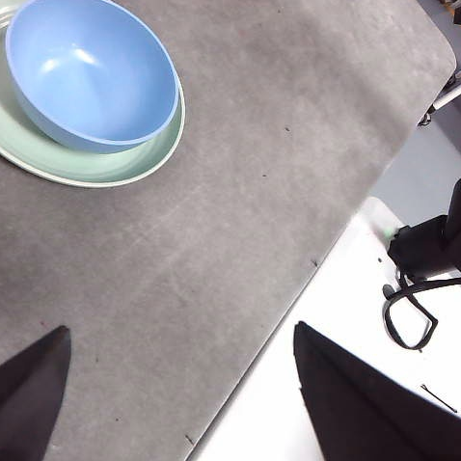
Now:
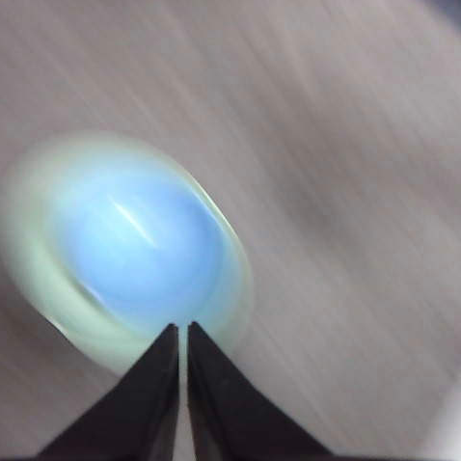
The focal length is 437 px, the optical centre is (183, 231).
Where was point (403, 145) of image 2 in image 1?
[290, 26]
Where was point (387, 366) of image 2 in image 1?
[261, 259]
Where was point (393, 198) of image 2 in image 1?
[277, 85]
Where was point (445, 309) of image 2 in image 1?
[316, 200]
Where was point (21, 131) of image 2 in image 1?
out of view
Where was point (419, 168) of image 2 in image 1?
[303, 54]
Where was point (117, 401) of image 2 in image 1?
on the gripper
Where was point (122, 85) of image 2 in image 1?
out of view
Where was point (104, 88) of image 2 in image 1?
out of view
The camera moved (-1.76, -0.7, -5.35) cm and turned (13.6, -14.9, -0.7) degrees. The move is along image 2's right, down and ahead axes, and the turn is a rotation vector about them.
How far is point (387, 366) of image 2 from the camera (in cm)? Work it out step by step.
Same point in image 1: (261, 259)
Lens distortion: small
With the camera's turn undone = (261, 259) rotated by (-13.6, 14.9, 0.7) degrees = (394, 377)
Disparity in y = 377 - 366 = 11 px
Pixels from centre = 377 - 231 = 146 px
Depth = (focal length · move down - pixels from centre · move ahead) / disparity = (437 · (-0.7) - 146 · (-5.35)) / 11 = (-305.9 - (-781.1)) / 11 = 475.2 / 11 = 43.2 cm
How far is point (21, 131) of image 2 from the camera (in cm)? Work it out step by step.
Same point in image 1: out of view, so can't triangulate
Depth by eye ≈ 46.7 cm
